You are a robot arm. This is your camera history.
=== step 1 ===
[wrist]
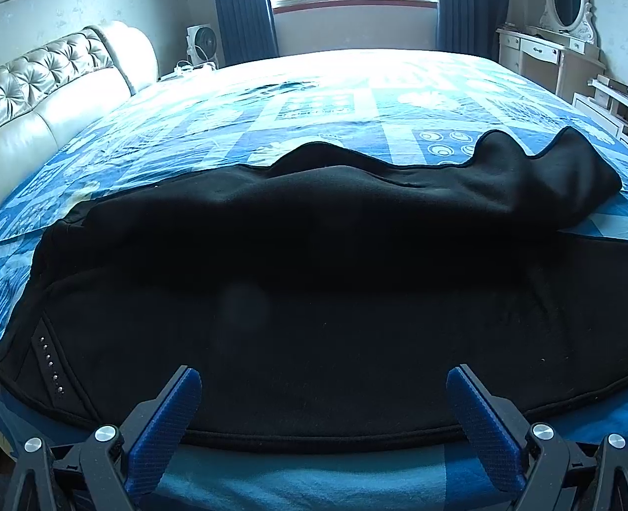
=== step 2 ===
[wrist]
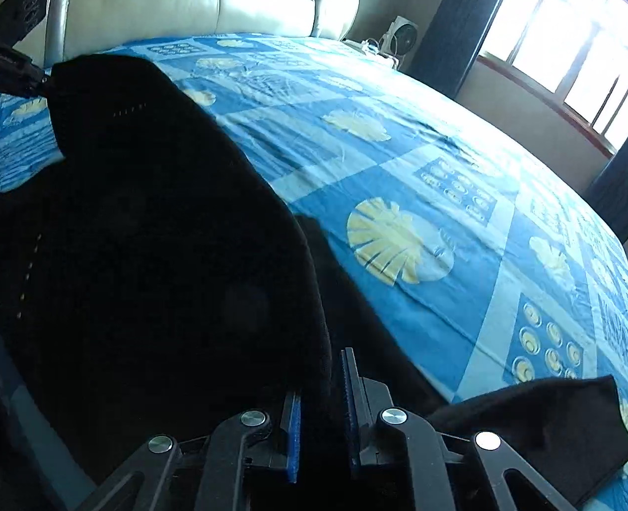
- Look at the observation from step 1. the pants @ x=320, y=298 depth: 19 cm
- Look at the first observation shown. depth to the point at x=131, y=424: 7 cm
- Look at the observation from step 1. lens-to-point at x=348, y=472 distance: 12 cm
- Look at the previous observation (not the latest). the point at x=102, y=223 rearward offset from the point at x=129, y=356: 8 cm
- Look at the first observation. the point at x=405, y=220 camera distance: 22 cm
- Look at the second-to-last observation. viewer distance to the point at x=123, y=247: 25 cm
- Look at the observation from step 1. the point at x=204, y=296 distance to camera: 20 cm
